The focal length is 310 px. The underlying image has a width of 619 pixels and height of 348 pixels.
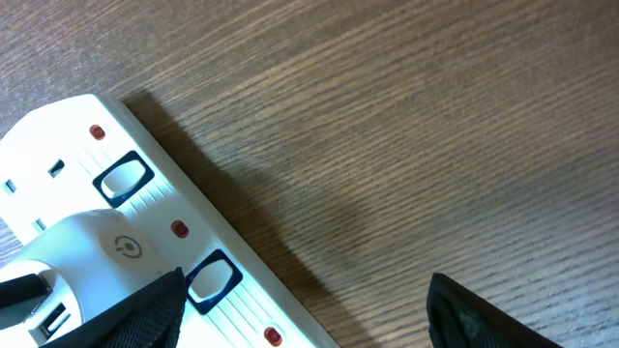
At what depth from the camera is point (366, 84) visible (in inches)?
5.09

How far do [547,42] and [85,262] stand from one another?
175 mm

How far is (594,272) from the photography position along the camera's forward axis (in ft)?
0.38

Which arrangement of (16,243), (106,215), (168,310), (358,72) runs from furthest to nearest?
(16,243)
(358,72)
(106,215)
(168,310)

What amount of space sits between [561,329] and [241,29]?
17.6cm

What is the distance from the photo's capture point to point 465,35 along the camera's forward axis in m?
0.12

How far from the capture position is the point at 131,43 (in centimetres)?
14.8

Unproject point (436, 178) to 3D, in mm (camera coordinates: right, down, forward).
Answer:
(52, 2, 125)

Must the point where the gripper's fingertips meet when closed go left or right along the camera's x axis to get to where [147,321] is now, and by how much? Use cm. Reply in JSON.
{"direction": "left", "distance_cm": 3.8}

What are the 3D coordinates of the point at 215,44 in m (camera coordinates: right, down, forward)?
(-0.041, -0.058, 0.141)

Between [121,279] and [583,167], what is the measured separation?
16.3 centimetres

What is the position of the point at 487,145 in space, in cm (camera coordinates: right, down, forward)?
(7.1, -1.1, 12.1)

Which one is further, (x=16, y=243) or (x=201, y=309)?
(x=16, y=243)

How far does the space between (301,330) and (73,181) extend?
0.11m

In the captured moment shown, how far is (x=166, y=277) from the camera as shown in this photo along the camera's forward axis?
0.277 feet

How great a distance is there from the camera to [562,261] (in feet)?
0.38

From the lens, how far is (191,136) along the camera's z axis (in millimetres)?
143

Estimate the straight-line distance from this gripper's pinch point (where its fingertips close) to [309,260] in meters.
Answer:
0.04

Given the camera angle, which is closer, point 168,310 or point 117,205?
point 168,310

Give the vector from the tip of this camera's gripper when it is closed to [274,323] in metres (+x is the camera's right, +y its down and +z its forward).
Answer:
(-0.012, 0.020, 0.019)

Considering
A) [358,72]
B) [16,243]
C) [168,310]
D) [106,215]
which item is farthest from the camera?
[16,243]

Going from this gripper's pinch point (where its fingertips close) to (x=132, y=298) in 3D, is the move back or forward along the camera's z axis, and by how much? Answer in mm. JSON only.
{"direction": "back", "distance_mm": 22}

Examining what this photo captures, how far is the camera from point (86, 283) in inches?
3.48

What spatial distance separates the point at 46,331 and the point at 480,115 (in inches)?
6.27

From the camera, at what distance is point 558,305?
0.12 metres

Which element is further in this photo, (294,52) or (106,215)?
(294,52)
